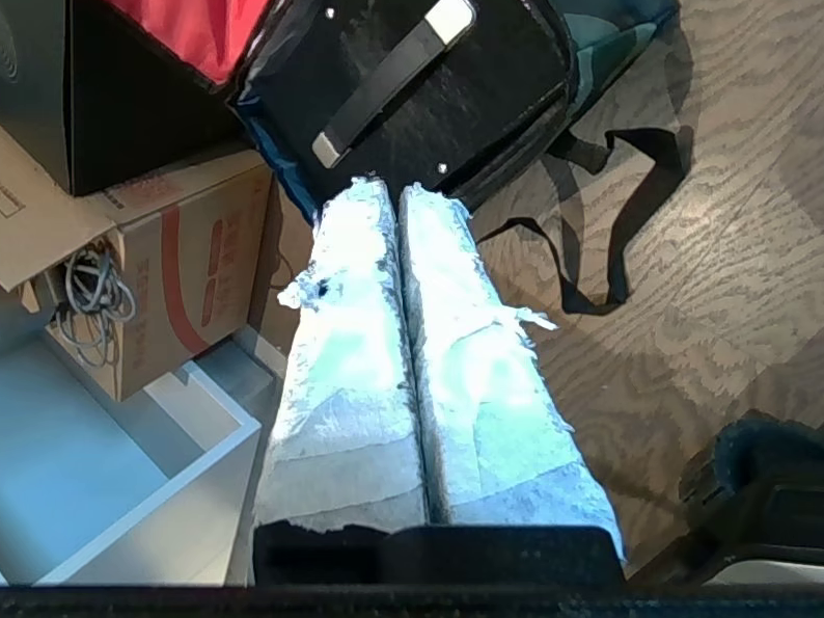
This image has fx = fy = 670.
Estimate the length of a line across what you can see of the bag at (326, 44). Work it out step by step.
True size ≈ 41.0 cm
Opposite edges: (140, 44), (646, 44)
Size in the image = 646 - 140 = 506 px
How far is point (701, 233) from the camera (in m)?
0.54
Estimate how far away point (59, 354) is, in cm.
129.4
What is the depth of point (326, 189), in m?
0.59
